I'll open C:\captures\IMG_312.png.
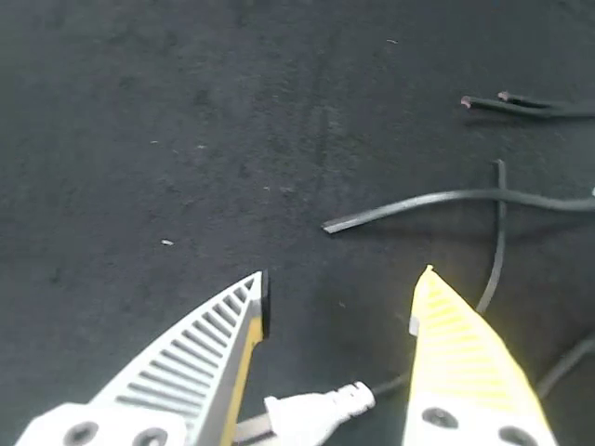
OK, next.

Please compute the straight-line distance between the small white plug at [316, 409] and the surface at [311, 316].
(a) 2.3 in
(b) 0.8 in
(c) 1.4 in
c
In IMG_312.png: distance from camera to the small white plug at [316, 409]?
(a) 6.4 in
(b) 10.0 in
a
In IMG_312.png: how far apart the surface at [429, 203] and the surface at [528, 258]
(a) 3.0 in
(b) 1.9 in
b
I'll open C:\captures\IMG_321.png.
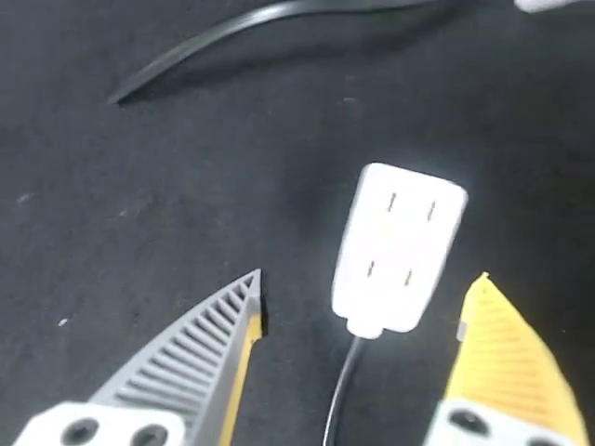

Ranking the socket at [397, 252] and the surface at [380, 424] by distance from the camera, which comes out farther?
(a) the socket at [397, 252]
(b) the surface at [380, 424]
b
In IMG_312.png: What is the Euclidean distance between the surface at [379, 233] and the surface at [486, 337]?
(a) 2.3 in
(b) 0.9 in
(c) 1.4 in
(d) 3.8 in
d
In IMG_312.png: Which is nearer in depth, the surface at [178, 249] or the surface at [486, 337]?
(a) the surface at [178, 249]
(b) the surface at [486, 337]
b
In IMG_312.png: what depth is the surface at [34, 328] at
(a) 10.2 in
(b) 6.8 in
b
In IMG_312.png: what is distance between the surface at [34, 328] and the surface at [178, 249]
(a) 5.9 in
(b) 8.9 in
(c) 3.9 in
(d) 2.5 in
d
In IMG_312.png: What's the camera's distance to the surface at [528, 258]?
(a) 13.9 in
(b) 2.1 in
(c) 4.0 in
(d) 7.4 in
d
